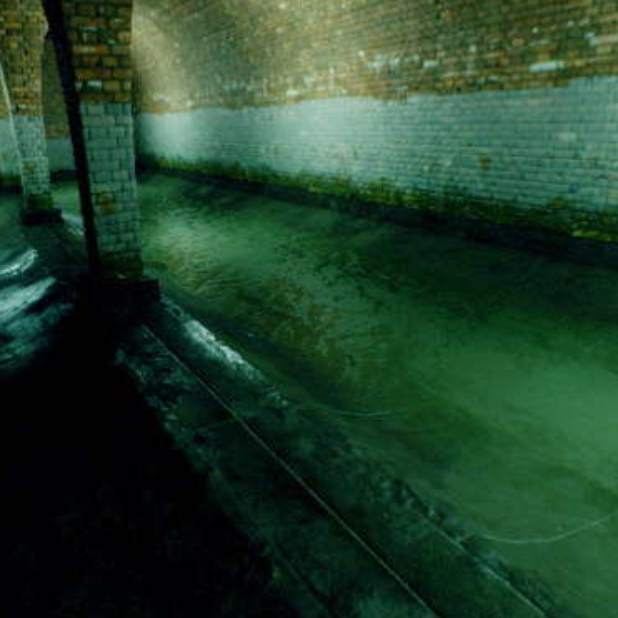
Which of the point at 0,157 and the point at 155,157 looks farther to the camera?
the point at 155,157

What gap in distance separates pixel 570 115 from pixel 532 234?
4.34 feet

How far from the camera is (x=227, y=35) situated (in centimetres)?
1097

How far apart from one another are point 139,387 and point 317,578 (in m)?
1.80

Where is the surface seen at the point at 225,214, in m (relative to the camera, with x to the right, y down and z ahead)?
(-1.83, -2.04, 11.20)

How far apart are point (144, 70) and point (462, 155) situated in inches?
475

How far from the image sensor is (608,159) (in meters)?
5.99

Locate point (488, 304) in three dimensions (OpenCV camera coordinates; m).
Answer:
(1.83, -0.07, 6.03)

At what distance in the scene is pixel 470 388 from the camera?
14.9 ft

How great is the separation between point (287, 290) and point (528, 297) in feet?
8.77

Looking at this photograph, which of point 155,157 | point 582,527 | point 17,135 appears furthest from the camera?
point 155,157

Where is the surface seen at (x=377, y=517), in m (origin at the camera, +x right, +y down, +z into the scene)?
(0.27, 0.89, 2.40)

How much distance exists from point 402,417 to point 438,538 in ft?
4.86

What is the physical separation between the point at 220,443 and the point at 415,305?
3.97 m

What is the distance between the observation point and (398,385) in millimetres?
4256

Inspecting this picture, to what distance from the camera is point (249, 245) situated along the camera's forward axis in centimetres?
915

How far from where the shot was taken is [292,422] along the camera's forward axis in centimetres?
306

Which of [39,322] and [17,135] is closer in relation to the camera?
[39,322]

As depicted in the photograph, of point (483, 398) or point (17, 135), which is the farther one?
point (17, 135)

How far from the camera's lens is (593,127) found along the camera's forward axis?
6.03 m

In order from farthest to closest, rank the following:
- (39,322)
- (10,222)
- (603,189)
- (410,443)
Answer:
1. (10,222)
2. (603,189)
3. (39,322)
4. (410,443)

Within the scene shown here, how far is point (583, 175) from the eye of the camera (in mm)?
6222

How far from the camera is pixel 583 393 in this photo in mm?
4522
